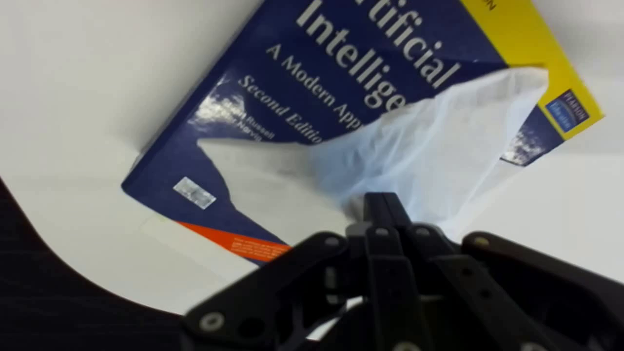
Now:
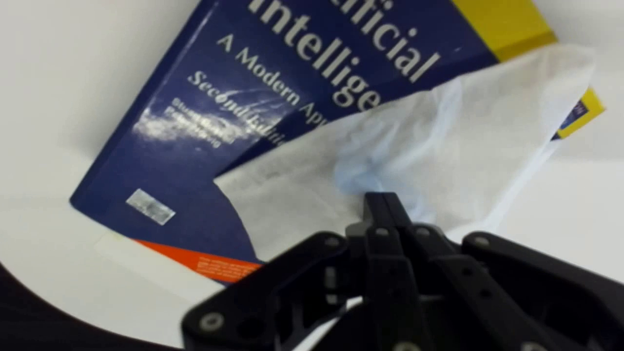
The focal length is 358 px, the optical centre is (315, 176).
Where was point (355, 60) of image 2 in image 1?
[386, 68]
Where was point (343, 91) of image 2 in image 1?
[373, 95]
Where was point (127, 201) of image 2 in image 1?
[174, 187]
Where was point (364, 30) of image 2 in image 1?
[396, 43]
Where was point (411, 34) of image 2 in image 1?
[437, 46]
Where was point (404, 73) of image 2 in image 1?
[428, 80]
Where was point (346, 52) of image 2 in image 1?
[378, 61]
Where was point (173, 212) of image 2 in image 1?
[214, 198]
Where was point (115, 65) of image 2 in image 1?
[163, 64]
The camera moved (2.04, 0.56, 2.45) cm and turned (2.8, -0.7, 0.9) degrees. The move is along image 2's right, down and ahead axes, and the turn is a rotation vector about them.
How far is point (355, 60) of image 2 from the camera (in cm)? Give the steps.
Match in image 1: (386, 68)
Lens distortion: small
With the camera's turn undone = (386, 68) rotated by (-2.8, 0.7, -0.9) degrees = (388, 85)
Parallax in x = 388 - 355 = 33 px
Pixels from centre = 388 - 315 = 73 px
Depth = (focal length * move right - pixels from centre * move ahead) / parallax = (358 * 2.04 - 73 * 2.45) / 33 = (730.32 - 178.85) / 33 = 551.47 / 33 = 16.7 cm
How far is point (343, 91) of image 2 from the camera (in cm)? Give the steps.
Match in image 1: (373, 95)
Lens distortion: small
With the camera's turn undone = (373, 95) rotated by (-2.8, 0.7, -0.9) degrees = (376, 112)
Parallax in x = 376 - 343 = 33 px
Pixels from centre = 376 - 315 = 61 px
Depth = (focal length * move right - pixels from centre * move ahead) / parallax = (358 * 2.04 - 61 * 2.45) / 33 = (730.32 - 149.45) / 33 = 580.87 / 33 = 17.6 cm
